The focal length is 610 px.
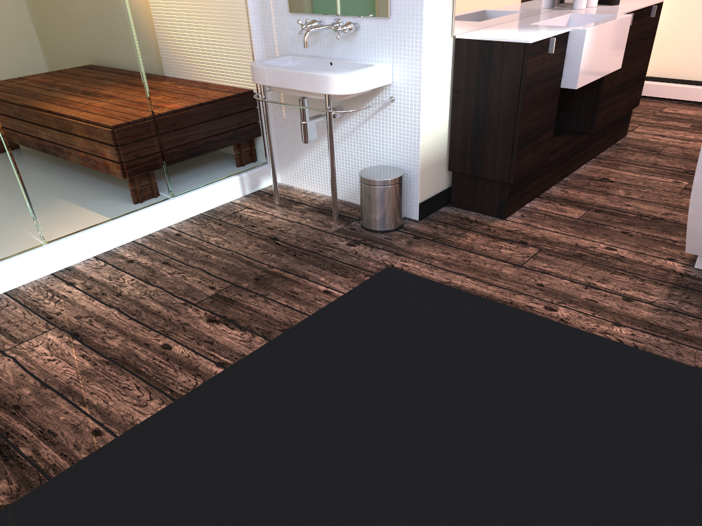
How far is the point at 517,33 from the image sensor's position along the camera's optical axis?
9.06 ft

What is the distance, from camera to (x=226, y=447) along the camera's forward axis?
683 millimetres

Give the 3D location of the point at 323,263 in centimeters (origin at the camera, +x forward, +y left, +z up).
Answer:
(274, 12, 11)

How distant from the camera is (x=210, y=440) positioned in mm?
693

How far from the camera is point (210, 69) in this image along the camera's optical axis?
3081mm

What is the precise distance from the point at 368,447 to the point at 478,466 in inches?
4.8

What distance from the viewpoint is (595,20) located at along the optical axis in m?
3.29

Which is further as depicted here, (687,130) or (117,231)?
(687,130)

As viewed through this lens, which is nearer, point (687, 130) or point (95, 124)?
point (95, 124)

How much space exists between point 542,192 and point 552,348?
2.73 meters

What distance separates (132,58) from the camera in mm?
2744

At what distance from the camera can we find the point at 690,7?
4.87 meters

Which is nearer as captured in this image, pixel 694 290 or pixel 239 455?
pixel 239 455

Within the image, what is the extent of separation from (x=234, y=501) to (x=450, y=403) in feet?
0.90

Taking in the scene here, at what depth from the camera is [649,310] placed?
7.57ft

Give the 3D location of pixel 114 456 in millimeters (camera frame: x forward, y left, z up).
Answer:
(677, 264, -189)

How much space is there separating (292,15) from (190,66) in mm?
566

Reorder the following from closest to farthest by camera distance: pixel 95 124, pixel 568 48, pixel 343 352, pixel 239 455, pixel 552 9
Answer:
pixel 239 455
pixel 343 352
pixel 95 124
pixel 568 48
pixel 552 9

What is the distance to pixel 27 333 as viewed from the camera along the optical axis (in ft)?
7.62

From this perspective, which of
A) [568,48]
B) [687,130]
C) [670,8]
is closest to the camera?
[568,48]

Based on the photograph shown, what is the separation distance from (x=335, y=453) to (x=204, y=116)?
2.79m

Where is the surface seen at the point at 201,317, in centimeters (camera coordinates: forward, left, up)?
(238, 59, -12)

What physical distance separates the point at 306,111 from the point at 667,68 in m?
3.81
